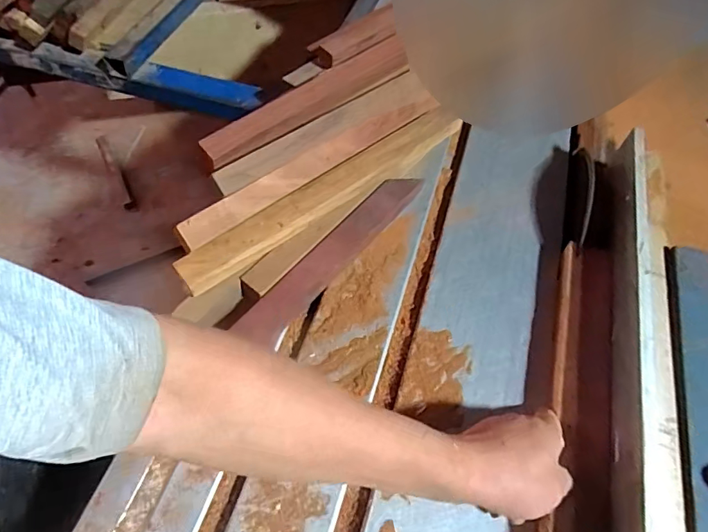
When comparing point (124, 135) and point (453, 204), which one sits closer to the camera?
point (453, 204)

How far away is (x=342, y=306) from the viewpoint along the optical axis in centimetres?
53.1

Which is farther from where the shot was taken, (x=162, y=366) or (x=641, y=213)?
(x=641, y=213)

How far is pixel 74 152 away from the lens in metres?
1.687

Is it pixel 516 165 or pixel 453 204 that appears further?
pixel 516 165

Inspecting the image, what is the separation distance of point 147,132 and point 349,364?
1.714 metres

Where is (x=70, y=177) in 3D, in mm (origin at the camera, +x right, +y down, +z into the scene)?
(-1034, -324, 1622)

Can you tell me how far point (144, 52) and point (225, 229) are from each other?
0.508 meters

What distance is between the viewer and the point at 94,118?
1.803m

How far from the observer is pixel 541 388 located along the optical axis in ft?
1.571

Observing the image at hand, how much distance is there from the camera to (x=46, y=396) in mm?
215

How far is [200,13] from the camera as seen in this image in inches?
51.49

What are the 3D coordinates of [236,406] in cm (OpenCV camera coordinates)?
(-7.4, 8.7, 29.2)

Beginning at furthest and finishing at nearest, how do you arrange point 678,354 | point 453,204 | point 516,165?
point 516,165
point 453,204
point 678,354

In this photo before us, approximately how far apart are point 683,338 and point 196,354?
449mm

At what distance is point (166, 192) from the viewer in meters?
1.591

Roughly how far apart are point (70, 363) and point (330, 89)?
1.521 ft

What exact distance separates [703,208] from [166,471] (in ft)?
2.336

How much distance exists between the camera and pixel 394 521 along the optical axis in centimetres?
42.1

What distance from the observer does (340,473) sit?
335mm

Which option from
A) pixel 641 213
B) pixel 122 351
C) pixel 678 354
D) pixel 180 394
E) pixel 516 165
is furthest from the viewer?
pixel 516 165

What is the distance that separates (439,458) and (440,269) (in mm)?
265

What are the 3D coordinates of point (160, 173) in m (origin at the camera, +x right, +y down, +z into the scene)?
(-0.702, -0.336, 1.637)
